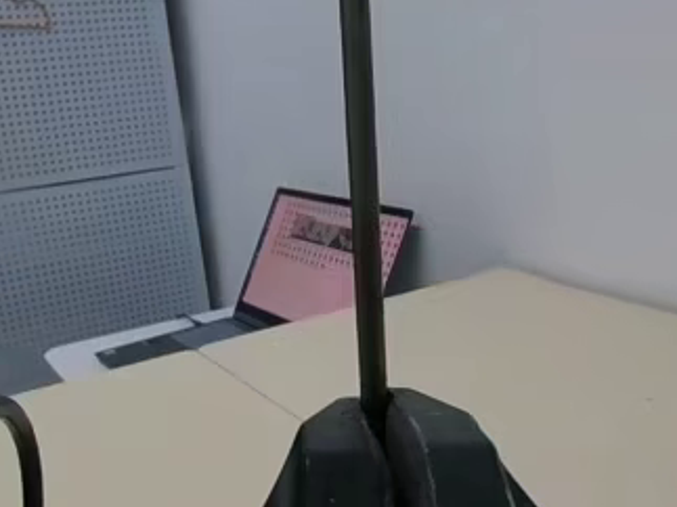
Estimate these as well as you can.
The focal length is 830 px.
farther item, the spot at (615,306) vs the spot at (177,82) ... spot at (177,82)
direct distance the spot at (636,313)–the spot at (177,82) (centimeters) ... 95.7
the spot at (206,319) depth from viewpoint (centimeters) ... 125.7
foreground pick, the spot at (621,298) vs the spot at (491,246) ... spot at (621,298)
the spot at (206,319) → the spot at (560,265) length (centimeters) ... 59.4
